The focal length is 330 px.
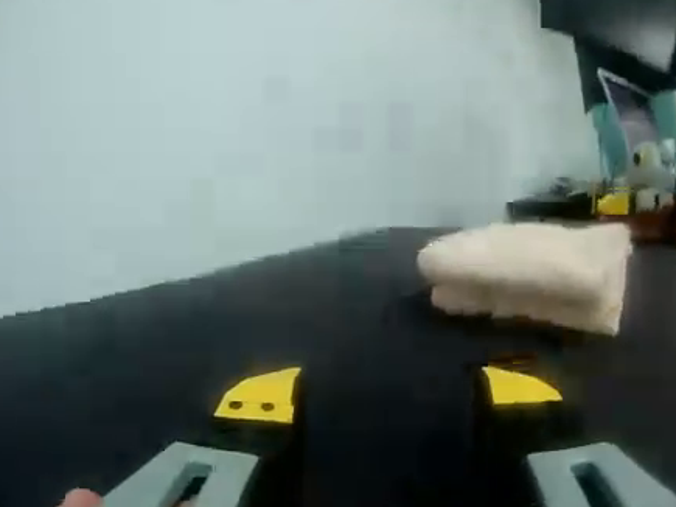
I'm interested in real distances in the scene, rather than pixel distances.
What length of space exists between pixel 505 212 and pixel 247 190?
0.991 meters

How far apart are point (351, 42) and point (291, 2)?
7.90 inches

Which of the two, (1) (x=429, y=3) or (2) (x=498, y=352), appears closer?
(2) (x=498, y=352)

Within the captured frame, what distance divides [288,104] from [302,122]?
5.2cm

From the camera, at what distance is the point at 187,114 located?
22.44 inches

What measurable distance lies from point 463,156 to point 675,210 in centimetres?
79.3

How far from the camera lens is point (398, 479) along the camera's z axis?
0.113 metres

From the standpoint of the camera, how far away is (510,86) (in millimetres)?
1112

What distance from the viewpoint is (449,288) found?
0.847ft

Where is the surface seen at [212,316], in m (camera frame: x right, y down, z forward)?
(-0.146, 0.072, 0.354)

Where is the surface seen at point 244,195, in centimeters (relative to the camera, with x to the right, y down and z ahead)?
(-19.7, -11.7, 66.1)

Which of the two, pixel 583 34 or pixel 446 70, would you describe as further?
pixel 446 70

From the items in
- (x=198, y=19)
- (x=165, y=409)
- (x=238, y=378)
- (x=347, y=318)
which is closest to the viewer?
(x=165, y=409)

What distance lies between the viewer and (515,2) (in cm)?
111.9

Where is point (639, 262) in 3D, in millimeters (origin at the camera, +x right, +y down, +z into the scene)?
(366, 20, 279)

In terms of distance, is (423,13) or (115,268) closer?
(115,268)

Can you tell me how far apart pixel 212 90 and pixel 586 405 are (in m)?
0.735

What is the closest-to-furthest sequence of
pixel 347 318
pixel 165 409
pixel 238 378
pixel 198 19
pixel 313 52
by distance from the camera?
pixel 165 409
pixel 238 378
pixel 347 318
pixel 198 19
pixel 313 52

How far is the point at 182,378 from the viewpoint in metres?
0.219

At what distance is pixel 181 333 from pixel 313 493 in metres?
0.247

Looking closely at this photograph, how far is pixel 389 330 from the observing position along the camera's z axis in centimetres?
26.8

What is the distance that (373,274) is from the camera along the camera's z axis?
452mm

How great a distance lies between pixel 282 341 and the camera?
274 millimetres
